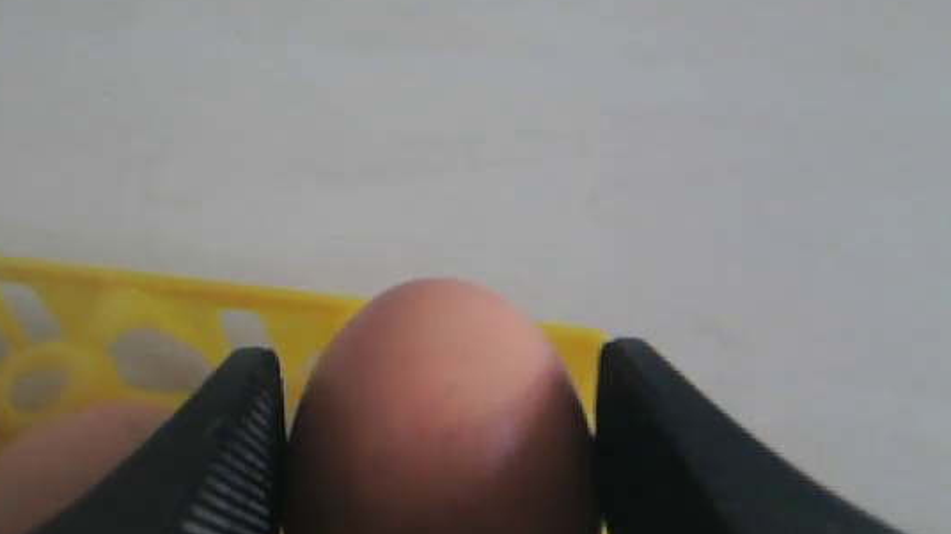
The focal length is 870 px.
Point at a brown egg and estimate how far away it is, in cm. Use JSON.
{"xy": [439, 510], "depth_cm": 9.4}
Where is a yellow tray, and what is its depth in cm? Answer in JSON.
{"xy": [132, 337], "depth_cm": 16.9}
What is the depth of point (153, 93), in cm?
23.9
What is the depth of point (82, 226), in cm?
21.9
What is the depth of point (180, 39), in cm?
24.8
